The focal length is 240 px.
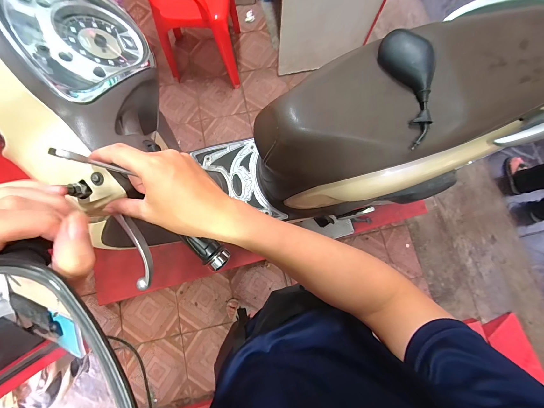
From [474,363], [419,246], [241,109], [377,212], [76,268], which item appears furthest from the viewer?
[241,109]

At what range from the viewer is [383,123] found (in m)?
0.571

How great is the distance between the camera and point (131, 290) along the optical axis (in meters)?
1.285

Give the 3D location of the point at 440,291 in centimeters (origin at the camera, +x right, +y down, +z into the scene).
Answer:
(92.3, 48.0, 133.4)

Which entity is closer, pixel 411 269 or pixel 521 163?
pixel 411 269

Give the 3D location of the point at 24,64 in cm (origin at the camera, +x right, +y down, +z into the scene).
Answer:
(-24.2, -13.7, 23.8)

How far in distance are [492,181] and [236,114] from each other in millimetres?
1755

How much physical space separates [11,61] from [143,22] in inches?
80.46

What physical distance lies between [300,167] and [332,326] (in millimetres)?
411

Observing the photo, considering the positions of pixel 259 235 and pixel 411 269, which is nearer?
pixel 259 235

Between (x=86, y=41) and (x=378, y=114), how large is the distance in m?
0.551

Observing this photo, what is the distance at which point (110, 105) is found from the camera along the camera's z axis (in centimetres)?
28.6

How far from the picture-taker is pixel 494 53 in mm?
574

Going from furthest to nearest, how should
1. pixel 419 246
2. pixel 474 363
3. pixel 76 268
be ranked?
pixel 419 246 > pixel 474 363 > pixel 76 268

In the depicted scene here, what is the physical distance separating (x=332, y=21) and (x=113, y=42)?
1.373 m

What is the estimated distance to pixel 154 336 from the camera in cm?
127.5

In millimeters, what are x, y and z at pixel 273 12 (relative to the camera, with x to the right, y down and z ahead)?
(11, -1415, 1796)

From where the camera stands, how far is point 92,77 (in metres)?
0.289

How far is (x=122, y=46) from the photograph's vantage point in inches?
13.01

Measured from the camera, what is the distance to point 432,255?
138.2 centimetres

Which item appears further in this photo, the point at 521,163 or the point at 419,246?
the point at 521,163

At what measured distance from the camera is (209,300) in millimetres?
1309

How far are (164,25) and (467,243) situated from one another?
6.695ft
